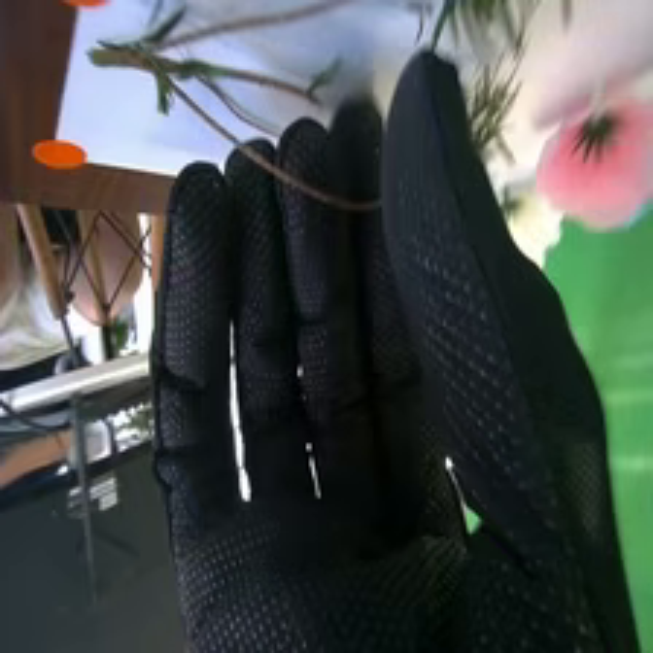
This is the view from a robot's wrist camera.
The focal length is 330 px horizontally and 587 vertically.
- the surface at <622, 365> depth estimate: 100.7 cm.
- depth at the surface at <622, 319>: 100.5 cm.
- estimated depth of the surface at <628, 255>: 99.3 cm.
- the surface at <628, 330> camera distance: 99.7 cm.
- the surface at <578, 313> camera distance: 106.9 cm.
